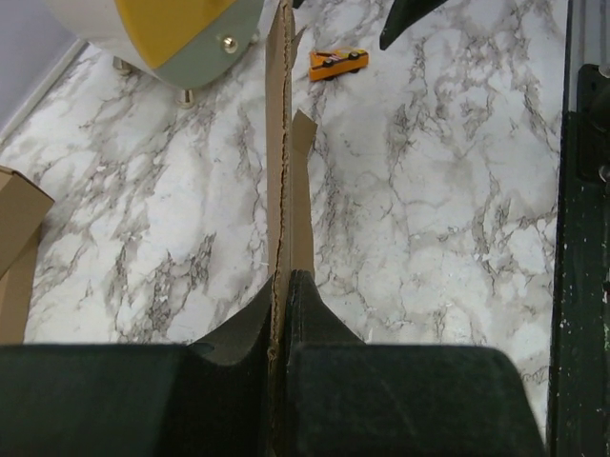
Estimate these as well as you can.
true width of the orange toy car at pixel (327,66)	4cm
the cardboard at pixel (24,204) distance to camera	38cm
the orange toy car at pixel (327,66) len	8cm
